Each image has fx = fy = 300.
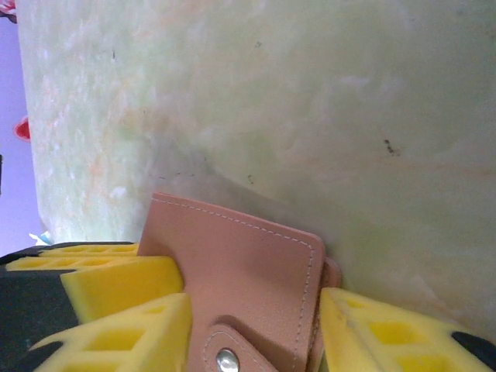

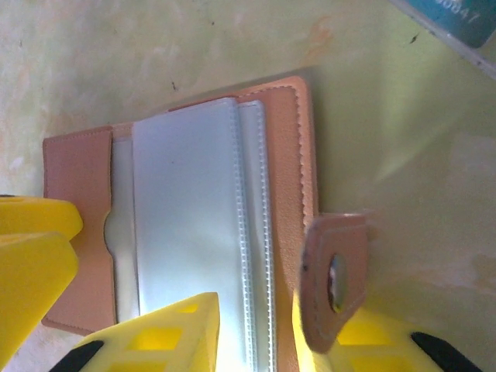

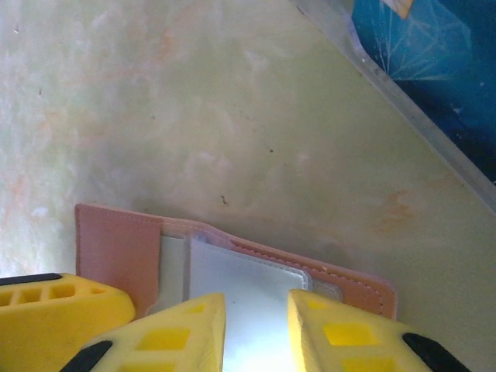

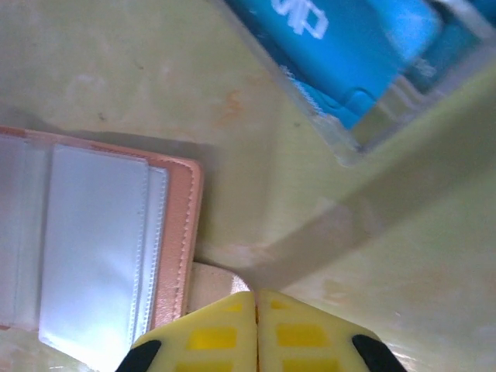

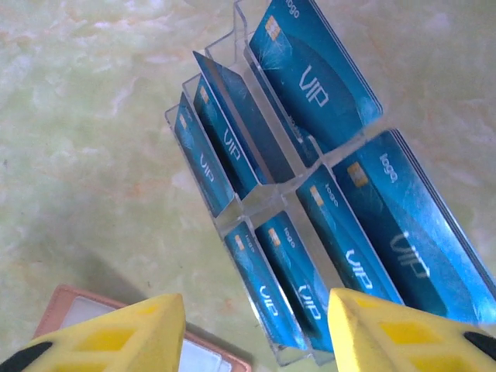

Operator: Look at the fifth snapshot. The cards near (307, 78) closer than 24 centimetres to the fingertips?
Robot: Yes.
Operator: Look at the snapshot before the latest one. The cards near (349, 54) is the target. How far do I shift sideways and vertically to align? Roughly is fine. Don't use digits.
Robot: Right two centimetres, up seven centimetres.
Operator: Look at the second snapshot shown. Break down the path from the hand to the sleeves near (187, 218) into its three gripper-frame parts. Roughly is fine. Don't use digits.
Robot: Left three centimetres, up one centimetre, forward three centimetres.
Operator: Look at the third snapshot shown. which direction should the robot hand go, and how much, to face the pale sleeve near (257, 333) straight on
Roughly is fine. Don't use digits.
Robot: Right zero centimetres, down three centimetres.
